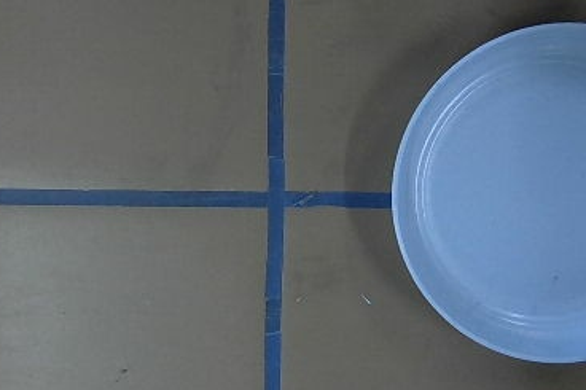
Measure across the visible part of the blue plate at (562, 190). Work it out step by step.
Physical size: about 20.1 cm
Edges: (563, 24), (563, 362)
Size in the image = 362 - 24 = 338 px
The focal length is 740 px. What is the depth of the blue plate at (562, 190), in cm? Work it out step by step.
Distance from the camera = focal length * physical size / size in the image = 740 * 20.1 / 338 = 44.0 cm
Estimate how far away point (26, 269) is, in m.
0.464
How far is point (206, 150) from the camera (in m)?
0.458
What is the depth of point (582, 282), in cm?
45.9
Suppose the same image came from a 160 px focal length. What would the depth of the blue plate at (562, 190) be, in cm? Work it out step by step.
Distance from the camera = focal length * physical size / size in the image = 160 * 20.1 / 338 = 9.5 cm
